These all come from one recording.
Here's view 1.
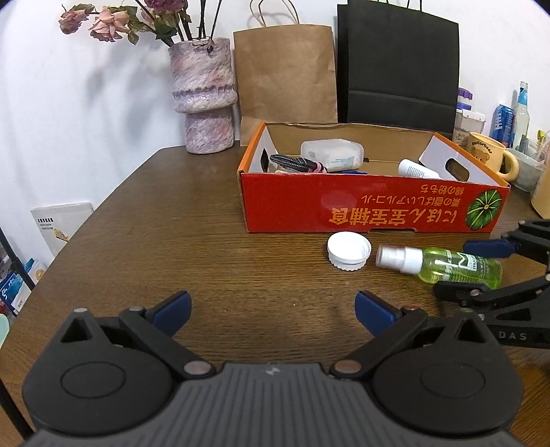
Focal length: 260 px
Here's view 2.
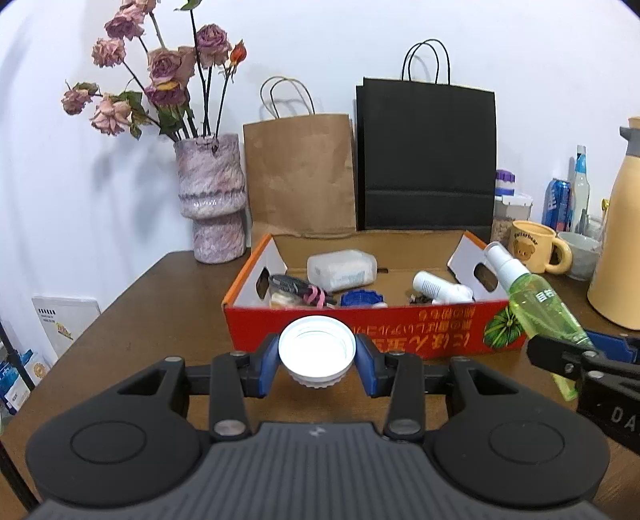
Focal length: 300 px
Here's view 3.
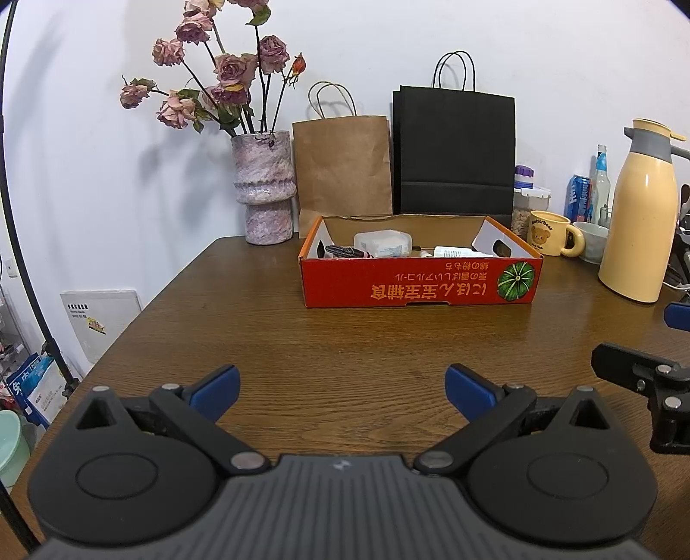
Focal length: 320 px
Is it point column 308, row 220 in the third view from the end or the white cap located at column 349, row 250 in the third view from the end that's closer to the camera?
The white cap located at column 349, row 250 in the third view from the end, by the look of it.
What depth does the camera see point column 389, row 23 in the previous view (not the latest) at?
Close to 46.2 centimetres.
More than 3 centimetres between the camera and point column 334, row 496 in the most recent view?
yes
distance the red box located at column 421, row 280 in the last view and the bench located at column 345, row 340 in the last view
Around 12.7 centimetres.
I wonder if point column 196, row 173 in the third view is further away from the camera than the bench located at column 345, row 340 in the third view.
yes
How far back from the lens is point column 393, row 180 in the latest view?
Close to 68.5 centimetres.
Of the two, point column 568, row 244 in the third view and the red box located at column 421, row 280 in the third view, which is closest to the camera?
the red box located at column 421, row 280 in the third view
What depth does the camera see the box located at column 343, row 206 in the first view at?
Somewhere near 25.0 centimetres.
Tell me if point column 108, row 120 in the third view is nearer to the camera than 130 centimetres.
yes
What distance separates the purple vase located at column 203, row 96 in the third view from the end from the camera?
I'd say 43.1 centimetres.
